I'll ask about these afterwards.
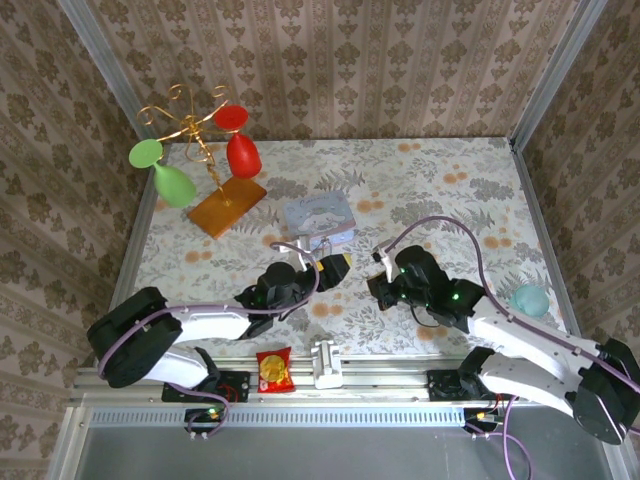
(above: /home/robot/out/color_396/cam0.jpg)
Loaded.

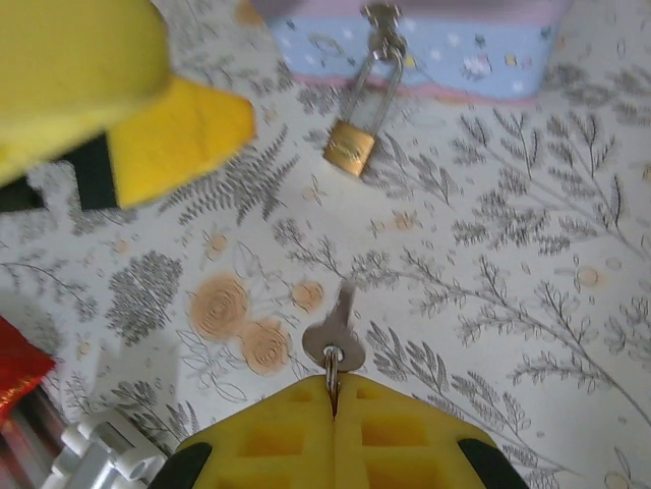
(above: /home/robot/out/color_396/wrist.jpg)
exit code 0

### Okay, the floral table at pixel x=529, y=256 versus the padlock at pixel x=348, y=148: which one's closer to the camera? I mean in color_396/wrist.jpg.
The floral table

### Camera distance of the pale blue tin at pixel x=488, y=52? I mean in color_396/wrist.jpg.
20.6 centimetres

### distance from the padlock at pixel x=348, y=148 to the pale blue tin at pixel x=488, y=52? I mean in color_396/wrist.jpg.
9.0 centimetres

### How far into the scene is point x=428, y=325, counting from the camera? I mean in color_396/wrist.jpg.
20.7 centimetres

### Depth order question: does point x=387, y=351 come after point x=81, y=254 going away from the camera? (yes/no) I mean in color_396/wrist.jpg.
No

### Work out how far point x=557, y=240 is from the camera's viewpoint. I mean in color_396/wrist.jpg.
20.4 centimetres

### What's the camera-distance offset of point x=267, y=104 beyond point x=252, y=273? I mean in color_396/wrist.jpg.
4.4 centimetres

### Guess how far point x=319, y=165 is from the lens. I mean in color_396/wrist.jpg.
26.0 centimetres

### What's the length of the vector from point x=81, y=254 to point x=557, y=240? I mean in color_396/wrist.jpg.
31.4 centimetres

